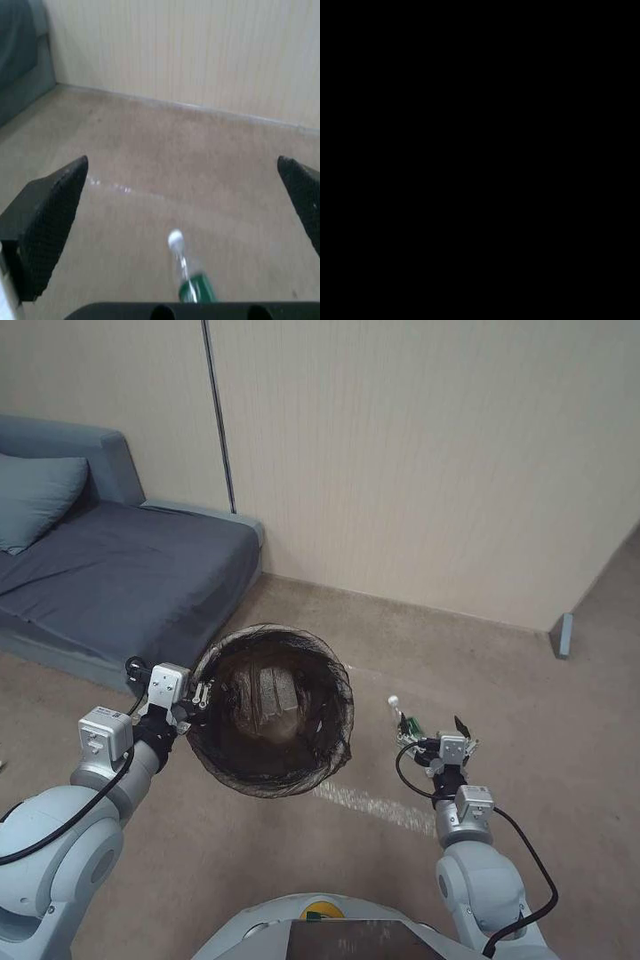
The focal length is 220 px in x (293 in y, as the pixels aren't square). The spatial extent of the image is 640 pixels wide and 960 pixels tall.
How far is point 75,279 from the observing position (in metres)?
0.424

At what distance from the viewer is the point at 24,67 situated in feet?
2.661

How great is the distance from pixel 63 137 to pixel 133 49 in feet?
1.219

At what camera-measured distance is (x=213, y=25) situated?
74.7 cm

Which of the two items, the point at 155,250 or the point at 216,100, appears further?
the point at 216,100

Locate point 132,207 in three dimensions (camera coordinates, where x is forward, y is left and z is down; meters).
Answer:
(0.549, 0.069, 0.090)

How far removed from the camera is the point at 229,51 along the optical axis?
2.524 feet

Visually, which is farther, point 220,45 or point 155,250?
point 220,45

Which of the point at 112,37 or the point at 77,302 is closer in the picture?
the point at 77,302

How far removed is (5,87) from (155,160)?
0.554m

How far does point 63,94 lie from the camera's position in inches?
37.96

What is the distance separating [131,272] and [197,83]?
615 mm

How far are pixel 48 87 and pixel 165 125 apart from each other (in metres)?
0.574

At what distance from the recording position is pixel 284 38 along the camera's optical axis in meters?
0.703

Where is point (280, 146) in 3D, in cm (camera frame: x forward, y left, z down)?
(74.4, -42.1, -3.4)

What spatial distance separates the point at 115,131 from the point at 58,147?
0.633 feet

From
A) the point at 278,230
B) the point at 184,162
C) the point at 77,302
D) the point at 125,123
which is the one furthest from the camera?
the point at 125,123

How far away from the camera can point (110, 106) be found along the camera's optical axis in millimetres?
907

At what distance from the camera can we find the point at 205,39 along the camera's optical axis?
2.538ft

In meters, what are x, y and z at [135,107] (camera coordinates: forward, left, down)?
(0.906, 0.100, -0.164)

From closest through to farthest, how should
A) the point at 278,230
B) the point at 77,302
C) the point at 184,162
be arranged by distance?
the point at 77,302
the point at 278,230
the point at 184,162

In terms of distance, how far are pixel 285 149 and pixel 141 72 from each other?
590 millimetres

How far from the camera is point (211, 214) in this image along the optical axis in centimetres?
53.7
